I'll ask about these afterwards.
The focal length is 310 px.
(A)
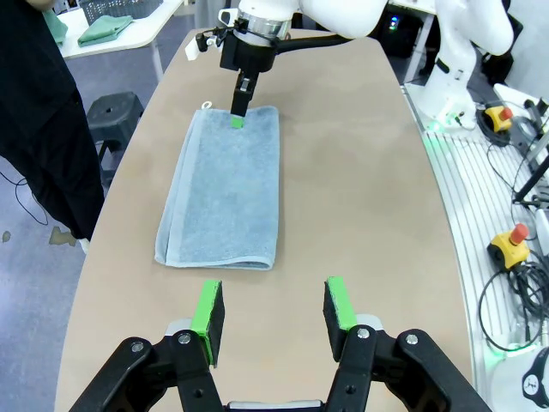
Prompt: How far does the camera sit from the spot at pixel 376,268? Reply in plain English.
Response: Looks like 438mm.

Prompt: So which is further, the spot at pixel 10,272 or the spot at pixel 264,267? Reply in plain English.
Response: It would be the spot at pixel 10,272.

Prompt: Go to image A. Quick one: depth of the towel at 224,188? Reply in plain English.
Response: About 506mm from the camera.

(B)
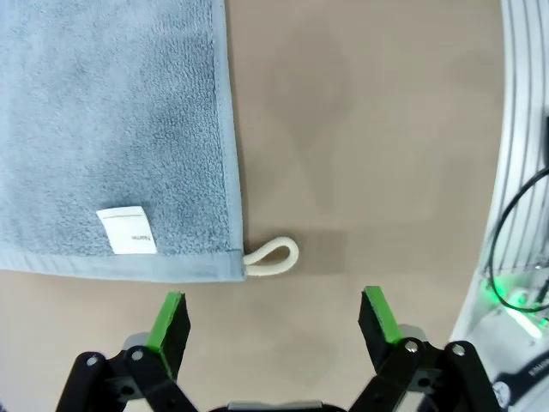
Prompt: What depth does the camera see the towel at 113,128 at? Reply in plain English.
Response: It's 153mm away.

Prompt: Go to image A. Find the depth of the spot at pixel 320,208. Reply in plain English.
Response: It's 492mm away.

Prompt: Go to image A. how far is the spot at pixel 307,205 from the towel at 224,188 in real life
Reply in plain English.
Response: They're about 137mm apart.

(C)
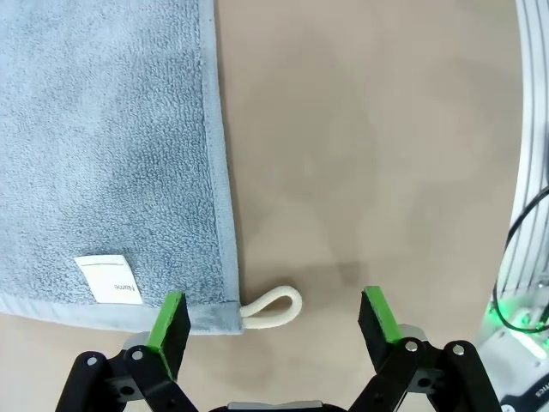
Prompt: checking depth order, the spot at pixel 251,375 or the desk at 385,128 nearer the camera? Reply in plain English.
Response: The desk at 385,128 is closer.

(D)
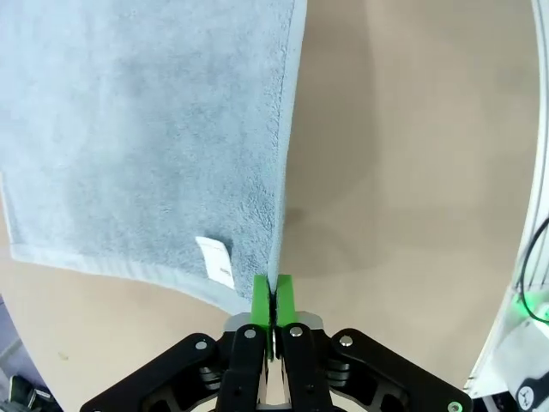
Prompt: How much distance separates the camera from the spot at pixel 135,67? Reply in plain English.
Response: Maybe 191mm.

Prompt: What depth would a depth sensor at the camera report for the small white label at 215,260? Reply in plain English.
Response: It's roughly 230mm from the lens.

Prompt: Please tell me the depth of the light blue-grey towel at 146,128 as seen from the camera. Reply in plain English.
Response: About 206mm from the camera.

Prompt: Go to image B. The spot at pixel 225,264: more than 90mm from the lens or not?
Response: yes

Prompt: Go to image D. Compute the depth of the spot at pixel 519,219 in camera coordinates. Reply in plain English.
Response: I'd estimate 191mm.

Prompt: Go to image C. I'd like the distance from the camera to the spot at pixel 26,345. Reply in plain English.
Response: About 166mm.

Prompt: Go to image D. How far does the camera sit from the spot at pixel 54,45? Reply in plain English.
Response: I'd estimate 189mm.

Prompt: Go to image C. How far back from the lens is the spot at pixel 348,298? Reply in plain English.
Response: Depth: 156mm.

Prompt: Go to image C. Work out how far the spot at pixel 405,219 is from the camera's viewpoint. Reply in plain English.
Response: The camera is 144mm from the spot at pixel 405,219.

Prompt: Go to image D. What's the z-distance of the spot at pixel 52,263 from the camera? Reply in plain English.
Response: The depth is 261mm.

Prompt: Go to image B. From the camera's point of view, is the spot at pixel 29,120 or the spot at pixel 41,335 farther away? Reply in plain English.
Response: The spot at pixel 41,335 is further away.

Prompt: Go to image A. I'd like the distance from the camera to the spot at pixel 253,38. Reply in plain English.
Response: Roughly 430mm.

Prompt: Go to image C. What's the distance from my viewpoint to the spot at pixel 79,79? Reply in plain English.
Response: I'd estimate 118mm.

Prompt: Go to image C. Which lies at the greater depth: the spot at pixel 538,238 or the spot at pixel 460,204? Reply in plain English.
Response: The spot at pixel 538,238, I'd say.

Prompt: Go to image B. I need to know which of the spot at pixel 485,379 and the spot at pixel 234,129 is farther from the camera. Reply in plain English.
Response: The spot at pixel 234,129.

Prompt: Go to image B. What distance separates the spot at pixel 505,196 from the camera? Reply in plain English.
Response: Somewhere near 312mm.

